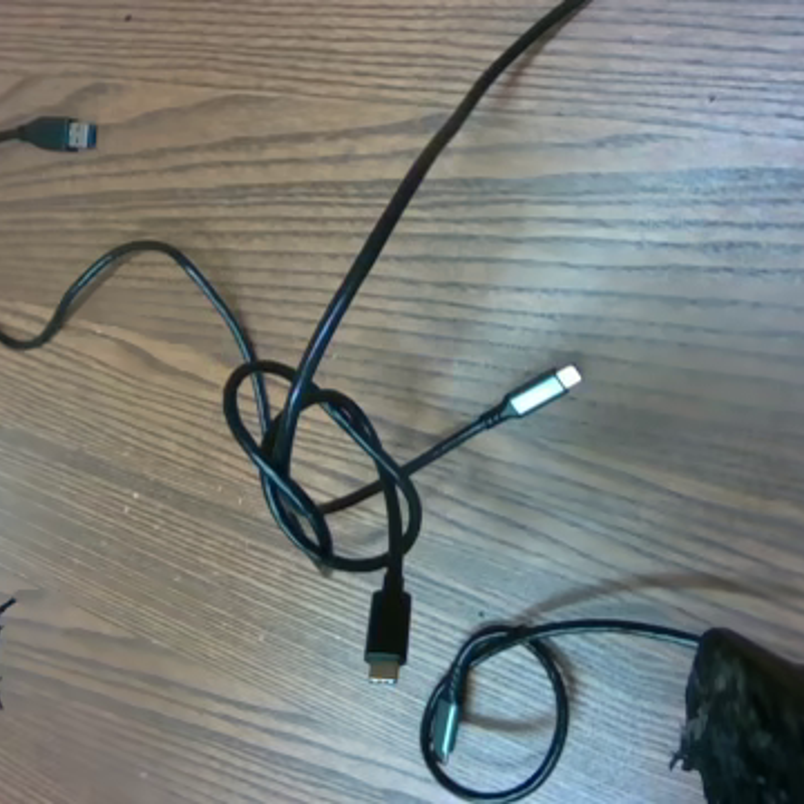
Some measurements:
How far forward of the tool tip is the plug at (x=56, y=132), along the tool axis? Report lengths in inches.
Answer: Around 12.4 in
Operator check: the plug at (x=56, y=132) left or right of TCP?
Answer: Left
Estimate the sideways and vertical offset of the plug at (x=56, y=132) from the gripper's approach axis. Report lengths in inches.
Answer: 5.8 in to the left, 1.6 in up
